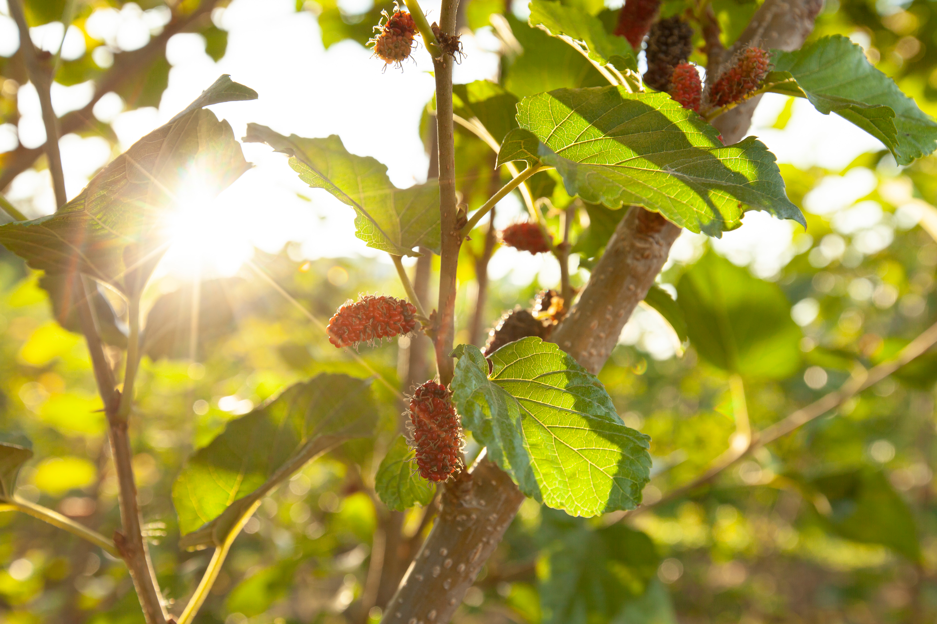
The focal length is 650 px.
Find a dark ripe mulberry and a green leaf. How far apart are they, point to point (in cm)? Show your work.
Dark ripe mulberry: at (435, 432), depth ≈ 16.6 cm
Green leaf: at (647, 157), depth ≈ 15.8 cm
Gap in the image plane ≈ 8.6 cm
Depth gap = 16.6 - 15.8 = 0.8 cm
Distance = √(gap in the image plane² + depth gap²) = √(8.6² + 0.8²) = 8.6 cm
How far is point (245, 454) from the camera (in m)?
0.24
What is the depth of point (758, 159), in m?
0.15
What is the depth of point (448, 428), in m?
0.17
